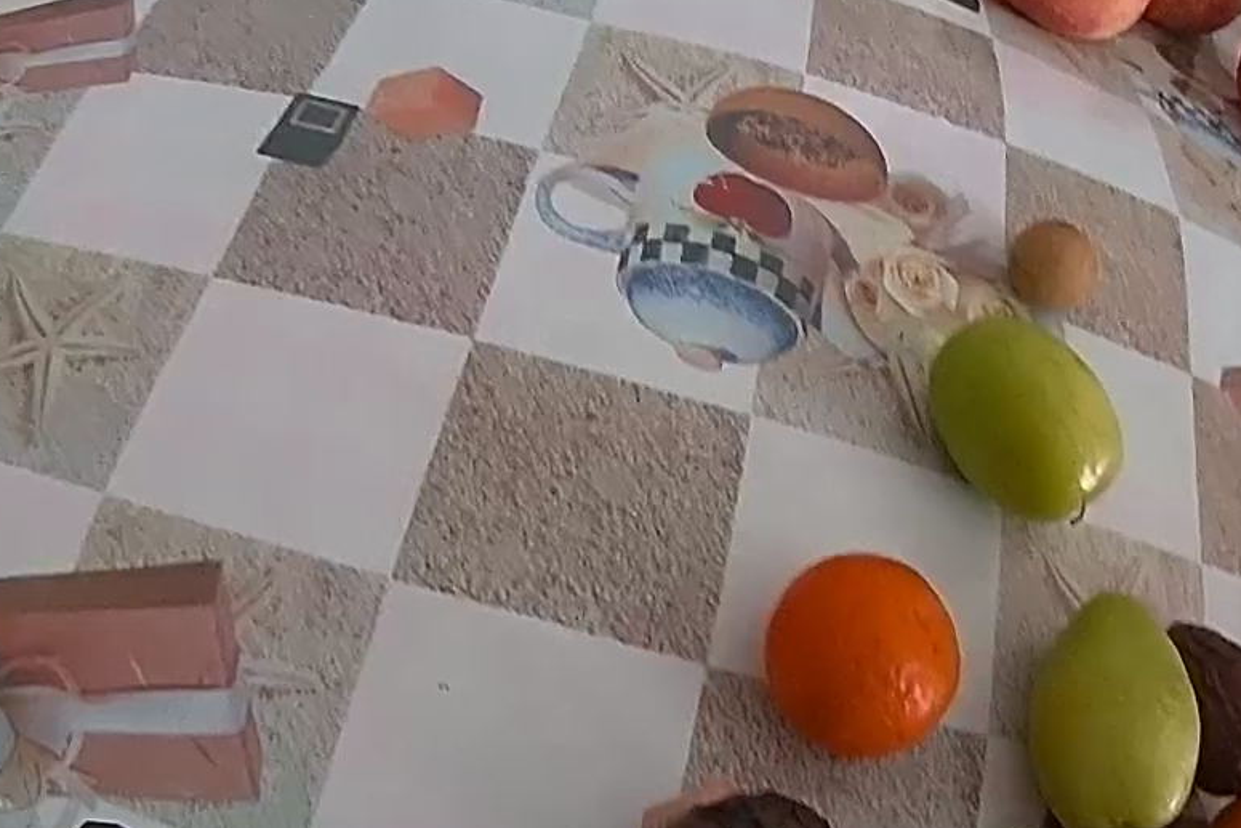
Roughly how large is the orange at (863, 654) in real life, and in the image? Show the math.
Actual span ≈ 3.7 cm
Opposite edges: (863, 554), (863, 756)
Span in pixels = 756 − 554 = 202 px
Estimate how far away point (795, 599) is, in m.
0.17
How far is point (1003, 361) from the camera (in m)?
0.19
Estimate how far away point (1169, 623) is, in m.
0.21
